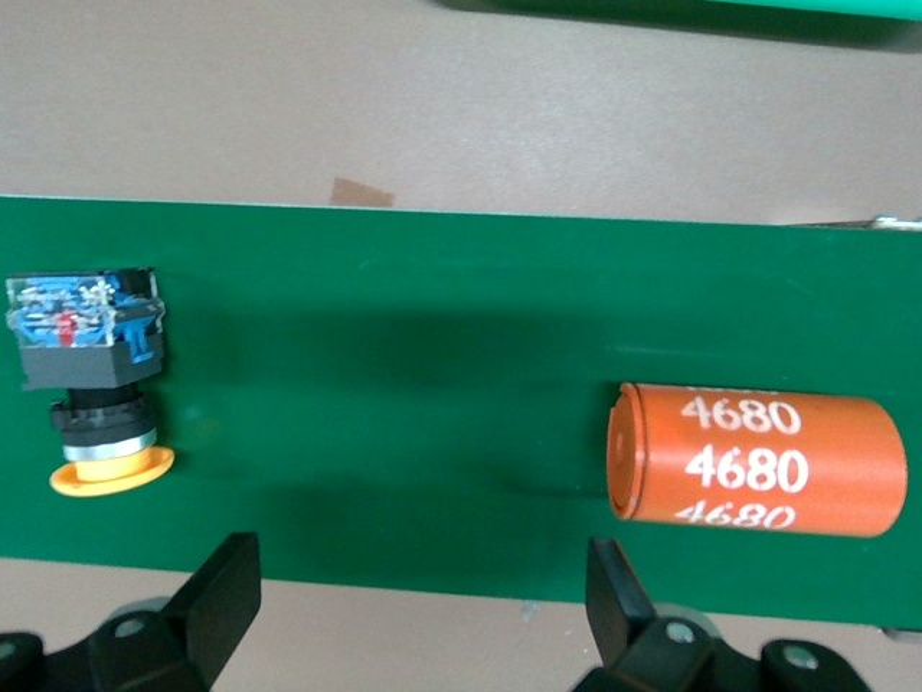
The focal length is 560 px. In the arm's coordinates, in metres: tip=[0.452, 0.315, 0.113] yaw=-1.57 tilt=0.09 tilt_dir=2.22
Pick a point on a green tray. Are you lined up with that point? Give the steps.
Green tray: pixel (385, 392)
Spot straight below the gripper: (444, 486)
Gap right in the image ≈ -0.021 m
Gap up in the image ≈ 0.036 m
Image right, in the arm's axes = (cos(yaw), sin(yaw)) = (cos(-1.57), sin(-1.57)) = (0.001, -1.000)
Image up, in the arm's axes = (-sin(yaw), cos(yaw)) = (1.000, 0.001)
Move = gap right * image right + gap up * image up = -0.021 * (0.001, -1.000) + 0.036 * (1.000, 0.001) = (0.036, 0.021) m
Target = tip + move = (0.452, 0.315) + (0.036, 0.021) = (0.488, 0.336) m
Distance to move = sqrt(0.036^2 + 0.021^2) = 0.042 m
Lined up (within 0.02 m)? 0.042 >= 0.02, so no
